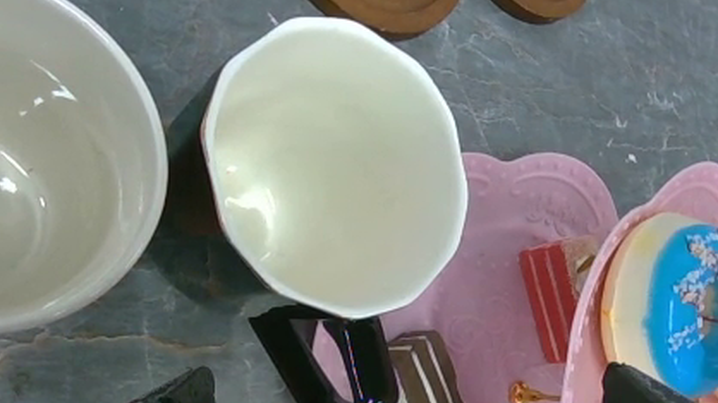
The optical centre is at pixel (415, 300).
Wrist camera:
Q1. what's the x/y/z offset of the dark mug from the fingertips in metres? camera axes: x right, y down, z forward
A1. (-0.026, -0.067, 0.095)

